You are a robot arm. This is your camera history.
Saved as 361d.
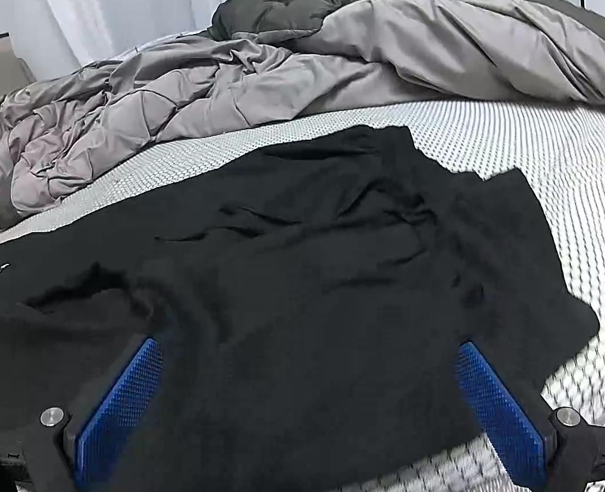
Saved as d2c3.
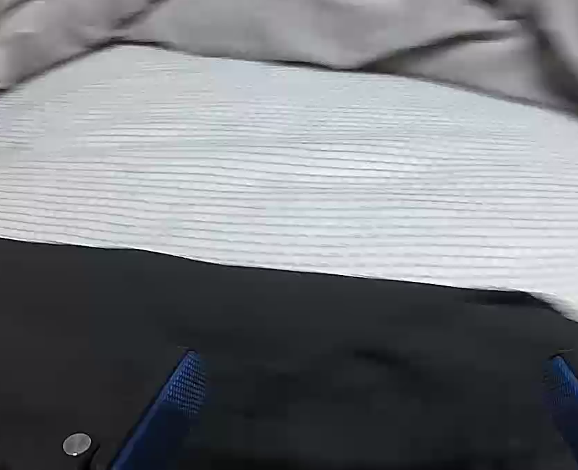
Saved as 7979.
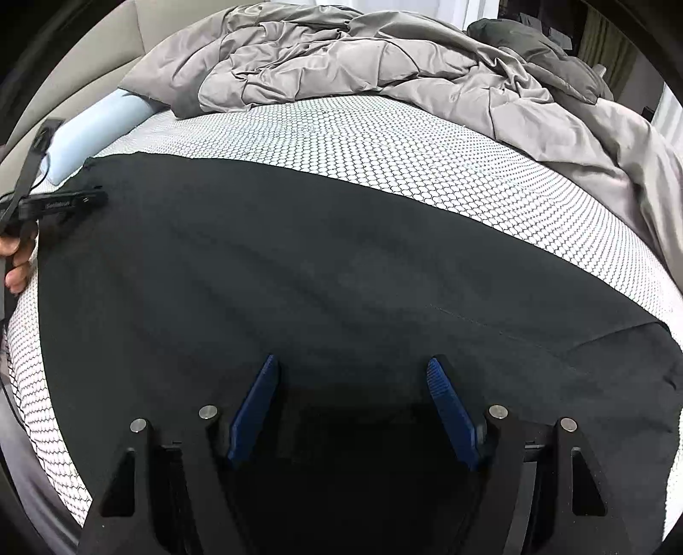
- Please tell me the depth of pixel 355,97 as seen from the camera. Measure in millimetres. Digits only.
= 374
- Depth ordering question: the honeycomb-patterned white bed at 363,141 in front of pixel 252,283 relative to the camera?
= no
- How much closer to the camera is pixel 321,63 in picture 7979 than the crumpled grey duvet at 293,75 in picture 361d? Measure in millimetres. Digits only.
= 242
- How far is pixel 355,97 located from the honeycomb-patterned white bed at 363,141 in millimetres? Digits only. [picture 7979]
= 207
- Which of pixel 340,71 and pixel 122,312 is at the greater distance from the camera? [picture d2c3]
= pixel 340,71
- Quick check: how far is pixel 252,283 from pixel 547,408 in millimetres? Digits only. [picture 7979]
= 174
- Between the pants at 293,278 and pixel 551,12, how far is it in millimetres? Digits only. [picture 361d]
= 567
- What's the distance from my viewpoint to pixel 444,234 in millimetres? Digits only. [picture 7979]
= 160
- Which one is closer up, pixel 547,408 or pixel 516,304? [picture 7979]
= pixel 547,408
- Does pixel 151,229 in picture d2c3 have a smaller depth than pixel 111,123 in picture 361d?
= yes
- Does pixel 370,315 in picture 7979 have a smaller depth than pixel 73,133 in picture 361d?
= yes
